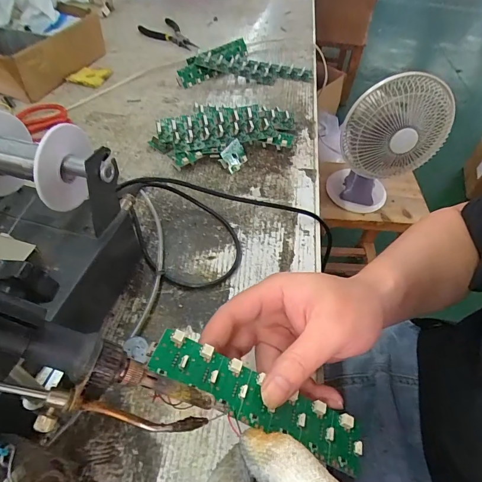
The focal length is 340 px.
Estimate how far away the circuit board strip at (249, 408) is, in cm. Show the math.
Edge pixels: (154, 348), (362, 453)
Actual span parallel to the image plane ≈ 14.0 cm
Span in the image = √((362 - 154)² + (453 - 348)²) = 233 px
Distance from the camera = focal length · actual span / span in the image = 340 · 14.0 / 233 = 20.4 cm
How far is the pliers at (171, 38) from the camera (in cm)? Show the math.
Edge pixels: (137, 28), (198, 48)
Actual span parallel to the image plane ≈ 13.0 cm
Span in the image = √((198 - 137)² + (48 - 28)²) = 64 px
Distance from the camera = focal length · actual span / span in the image = 340 · 13.0 / 64 = 69.1 cm
